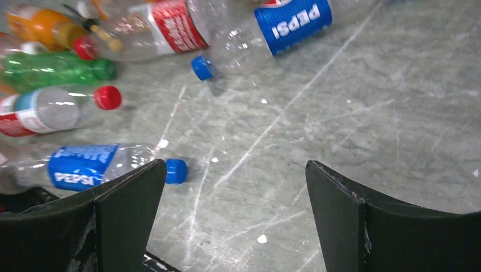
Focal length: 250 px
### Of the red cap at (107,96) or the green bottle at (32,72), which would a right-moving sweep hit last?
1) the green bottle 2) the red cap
2

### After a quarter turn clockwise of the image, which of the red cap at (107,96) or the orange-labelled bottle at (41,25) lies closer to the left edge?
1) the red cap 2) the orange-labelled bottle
1

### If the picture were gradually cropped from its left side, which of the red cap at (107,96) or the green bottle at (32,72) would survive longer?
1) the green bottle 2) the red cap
2

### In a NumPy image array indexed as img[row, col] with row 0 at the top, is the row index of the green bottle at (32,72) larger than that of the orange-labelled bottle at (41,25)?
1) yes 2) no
1

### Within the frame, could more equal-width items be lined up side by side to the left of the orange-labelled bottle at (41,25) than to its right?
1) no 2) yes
1

